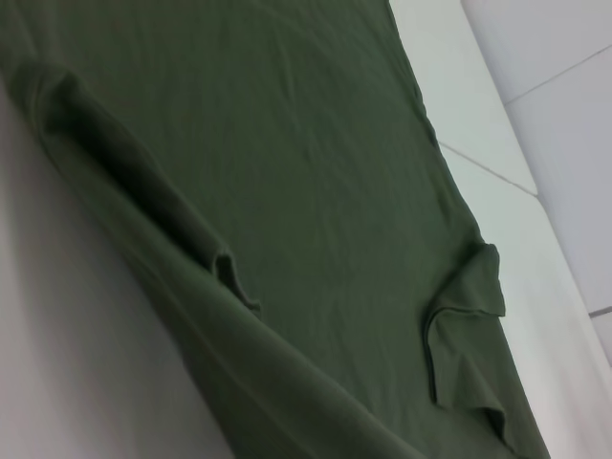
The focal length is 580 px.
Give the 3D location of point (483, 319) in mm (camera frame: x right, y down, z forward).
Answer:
(156, 74, 496)

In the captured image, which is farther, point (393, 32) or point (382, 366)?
point (393, 32)

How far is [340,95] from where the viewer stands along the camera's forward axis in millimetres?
488

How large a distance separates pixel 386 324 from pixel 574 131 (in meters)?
0.668

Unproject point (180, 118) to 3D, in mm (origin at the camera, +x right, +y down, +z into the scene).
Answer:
(-65, -63, 320)

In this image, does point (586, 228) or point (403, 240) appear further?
point (586, 228)

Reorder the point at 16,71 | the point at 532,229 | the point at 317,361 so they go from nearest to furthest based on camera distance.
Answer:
1. the point at 16,71
2. the point at 317,361
3. the point at 532,229

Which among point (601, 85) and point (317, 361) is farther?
point (601, 85)

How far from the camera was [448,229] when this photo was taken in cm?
54.6

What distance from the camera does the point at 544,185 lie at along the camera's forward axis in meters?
0.927

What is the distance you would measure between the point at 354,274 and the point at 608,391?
22.45 inches

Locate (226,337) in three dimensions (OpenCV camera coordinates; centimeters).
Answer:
(-3.1, 4.4, 24.8)

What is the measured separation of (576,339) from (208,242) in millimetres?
638

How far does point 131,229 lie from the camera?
252 mm

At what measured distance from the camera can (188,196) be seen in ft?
0.980

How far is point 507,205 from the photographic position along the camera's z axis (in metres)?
0.770

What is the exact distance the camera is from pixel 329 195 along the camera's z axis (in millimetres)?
409

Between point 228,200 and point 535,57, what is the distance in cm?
81.0

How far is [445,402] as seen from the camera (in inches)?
15.98

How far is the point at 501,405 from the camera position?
1.489ft

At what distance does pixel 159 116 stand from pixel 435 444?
26.8 centimetres

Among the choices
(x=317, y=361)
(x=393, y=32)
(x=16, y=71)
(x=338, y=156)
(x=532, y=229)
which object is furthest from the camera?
(x=532, y=229)

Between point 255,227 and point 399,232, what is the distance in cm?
17.2
